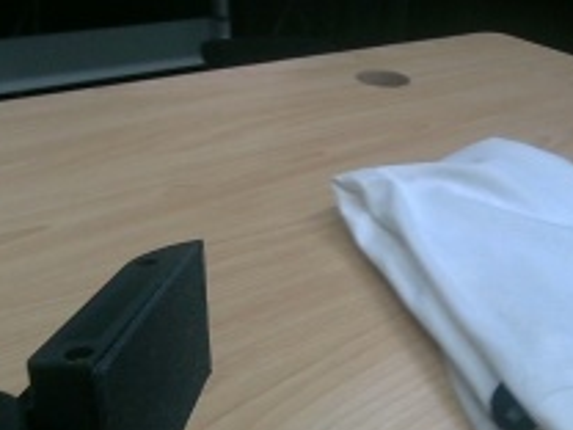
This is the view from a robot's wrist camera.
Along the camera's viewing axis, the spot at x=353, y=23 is 147.8 cm out.
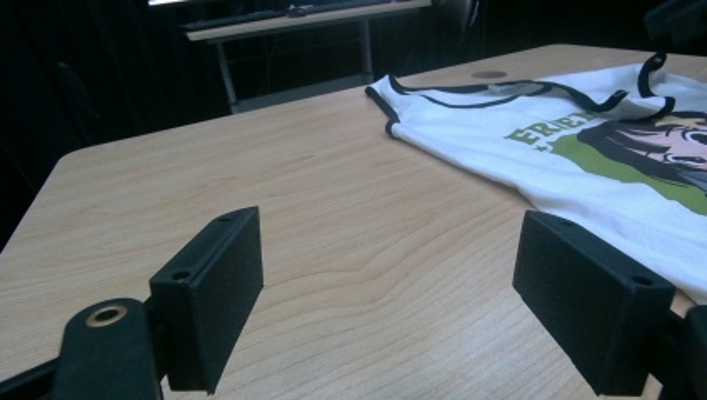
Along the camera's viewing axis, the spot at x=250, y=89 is 192.7 cm out.
